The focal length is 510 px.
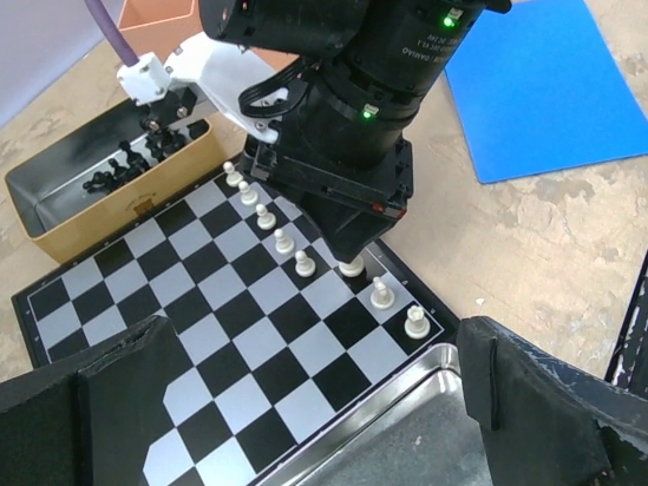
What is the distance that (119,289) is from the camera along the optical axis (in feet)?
1.44

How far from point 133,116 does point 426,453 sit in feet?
1.46

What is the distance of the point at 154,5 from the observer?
22.57 inches

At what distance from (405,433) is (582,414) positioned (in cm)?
28.0

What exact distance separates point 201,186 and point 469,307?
0.888 ft

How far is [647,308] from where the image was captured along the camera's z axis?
349 mm

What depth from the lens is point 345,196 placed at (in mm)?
293

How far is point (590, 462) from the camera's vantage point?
0.239ft

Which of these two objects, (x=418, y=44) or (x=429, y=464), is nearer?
(x=418, y=44)

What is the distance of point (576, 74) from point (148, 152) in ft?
1.45

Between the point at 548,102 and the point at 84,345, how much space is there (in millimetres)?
464

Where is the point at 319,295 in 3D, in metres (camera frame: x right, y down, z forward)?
(-0.003, 0.041, 0.394)

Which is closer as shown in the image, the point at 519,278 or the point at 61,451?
the point at 61,451

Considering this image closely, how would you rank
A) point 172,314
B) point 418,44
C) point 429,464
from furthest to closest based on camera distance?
point 172,314 → point 429,464 → point 418,44

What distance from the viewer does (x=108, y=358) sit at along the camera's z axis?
0.355 ft

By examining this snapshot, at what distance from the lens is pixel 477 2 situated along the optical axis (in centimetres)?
21.3

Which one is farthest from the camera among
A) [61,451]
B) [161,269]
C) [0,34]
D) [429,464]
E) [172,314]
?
[0,34]

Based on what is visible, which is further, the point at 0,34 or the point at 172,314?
the point at 0,34

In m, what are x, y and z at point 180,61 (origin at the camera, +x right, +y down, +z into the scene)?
(-0.075, -0.095, 0.269)

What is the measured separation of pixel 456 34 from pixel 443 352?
0.21m

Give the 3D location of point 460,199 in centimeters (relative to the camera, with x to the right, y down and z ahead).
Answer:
(11.9, -3.7, 43.7)

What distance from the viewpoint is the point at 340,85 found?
0.810 feet

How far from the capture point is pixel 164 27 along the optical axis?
53.5cm
